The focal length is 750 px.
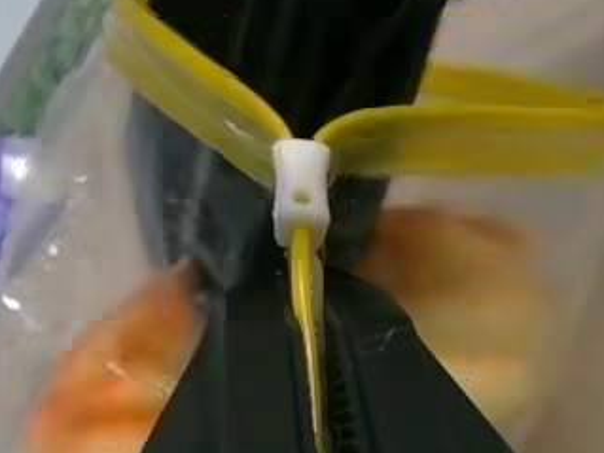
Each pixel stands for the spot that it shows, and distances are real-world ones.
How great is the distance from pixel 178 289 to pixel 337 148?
0.038 m

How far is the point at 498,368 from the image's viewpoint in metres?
0.129

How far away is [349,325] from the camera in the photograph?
76 millimetres

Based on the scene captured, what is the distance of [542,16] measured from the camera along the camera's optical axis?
0.703 feet

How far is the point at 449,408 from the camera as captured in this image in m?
0.069

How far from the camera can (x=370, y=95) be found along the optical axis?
116mm

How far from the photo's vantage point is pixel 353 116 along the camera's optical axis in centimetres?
9.6

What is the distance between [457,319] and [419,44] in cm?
4.4

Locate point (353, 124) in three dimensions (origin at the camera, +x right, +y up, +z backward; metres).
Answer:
(0.006, 0.013, -0.095)

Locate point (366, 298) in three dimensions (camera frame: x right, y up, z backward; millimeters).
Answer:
(7, -8, -81)

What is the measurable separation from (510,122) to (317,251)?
0.126ft

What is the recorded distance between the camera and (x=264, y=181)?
0.314 ft

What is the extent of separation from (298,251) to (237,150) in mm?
20

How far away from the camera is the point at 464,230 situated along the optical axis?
0.133 m

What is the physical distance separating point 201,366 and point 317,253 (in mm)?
21

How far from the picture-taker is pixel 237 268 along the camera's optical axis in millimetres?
106

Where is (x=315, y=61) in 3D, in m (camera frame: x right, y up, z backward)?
(0.002, 0.024, -0.112)
